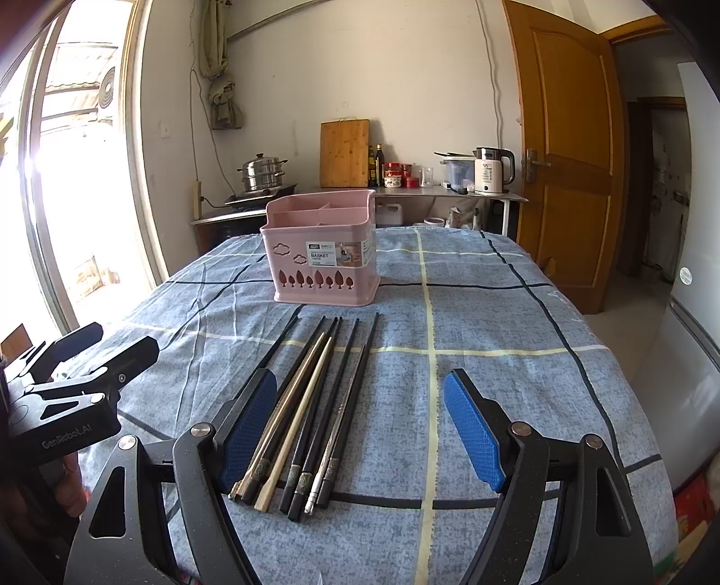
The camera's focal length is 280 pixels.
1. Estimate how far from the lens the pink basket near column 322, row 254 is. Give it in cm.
about 34.3 cm
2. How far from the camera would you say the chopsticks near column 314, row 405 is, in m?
about 0.220 m
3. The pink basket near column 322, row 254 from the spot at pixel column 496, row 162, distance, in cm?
about 114.5 cm
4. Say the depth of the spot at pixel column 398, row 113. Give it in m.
about 1.379 m
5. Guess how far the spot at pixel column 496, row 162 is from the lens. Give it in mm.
about 1049 mm
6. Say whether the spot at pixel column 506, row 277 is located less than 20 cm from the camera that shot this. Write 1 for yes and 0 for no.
0
